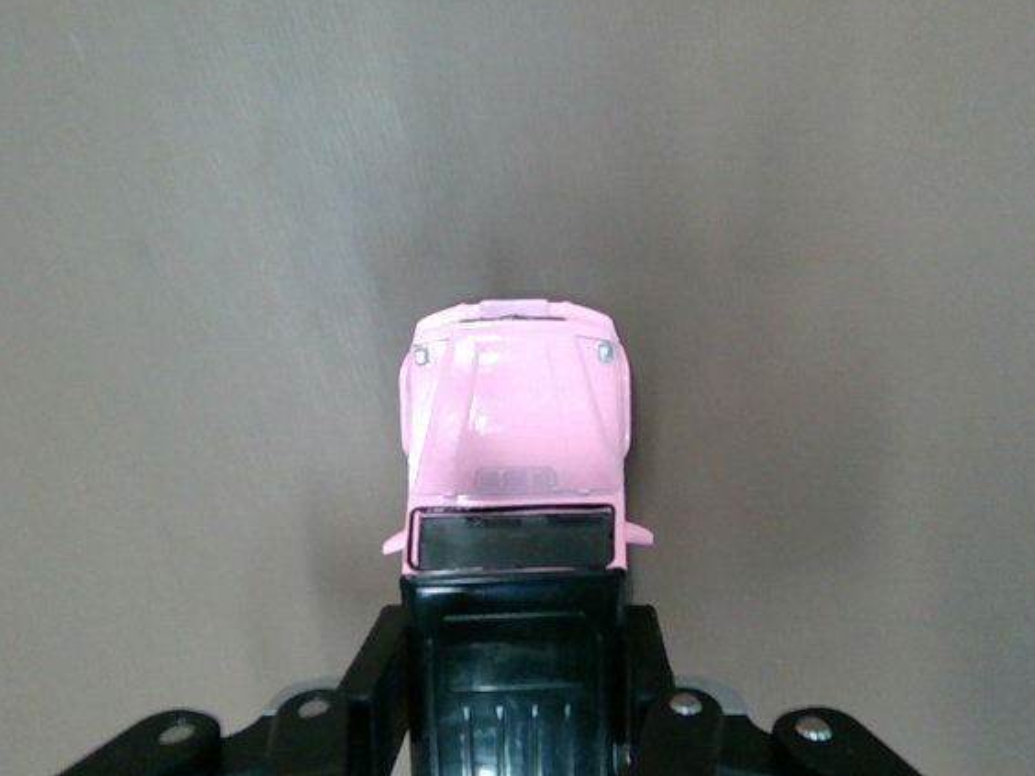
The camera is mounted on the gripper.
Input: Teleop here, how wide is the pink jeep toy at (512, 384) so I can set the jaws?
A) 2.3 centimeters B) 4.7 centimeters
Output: B
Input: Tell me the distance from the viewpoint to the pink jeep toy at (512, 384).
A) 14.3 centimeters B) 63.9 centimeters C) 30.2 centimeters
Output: A
